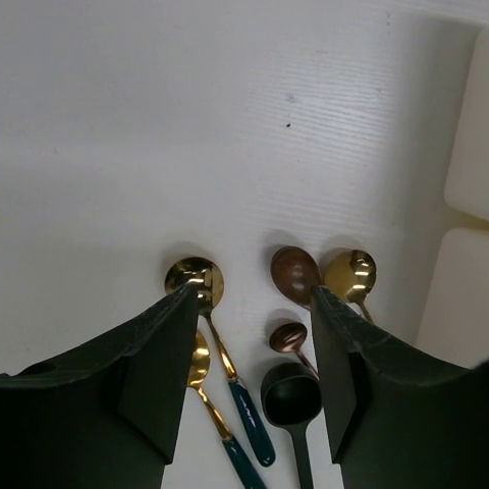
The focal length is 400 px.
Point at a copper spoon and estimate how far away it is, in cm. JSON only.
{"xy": [294, 269], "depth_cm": 26.9}
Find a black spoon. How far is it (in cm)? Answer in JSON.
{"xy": [291, 402], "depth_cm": 29.2}
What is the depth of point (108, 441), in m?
0.07
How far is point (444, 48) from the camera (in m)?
0.27
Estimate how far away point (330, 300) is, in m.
0.12
